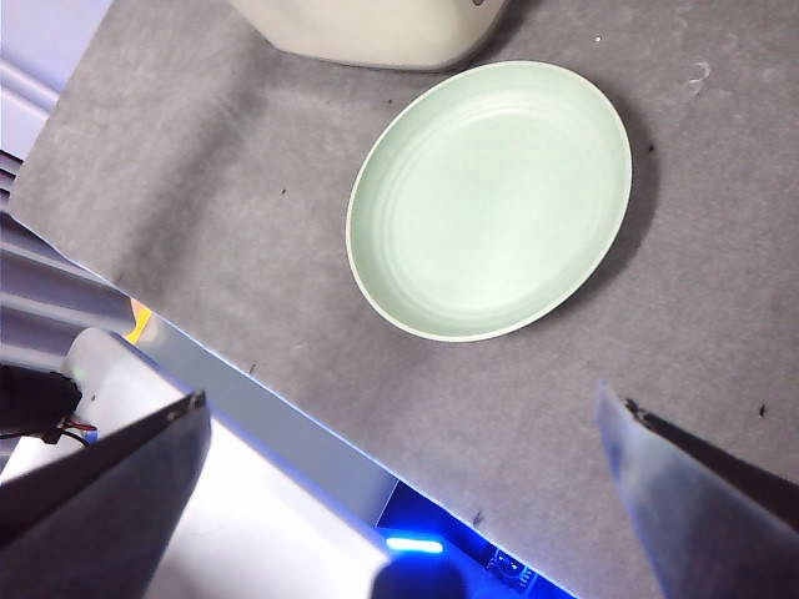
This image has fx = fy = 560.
**Quick check: the plate wider than 100 mm? Format: JSON**
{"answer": true}

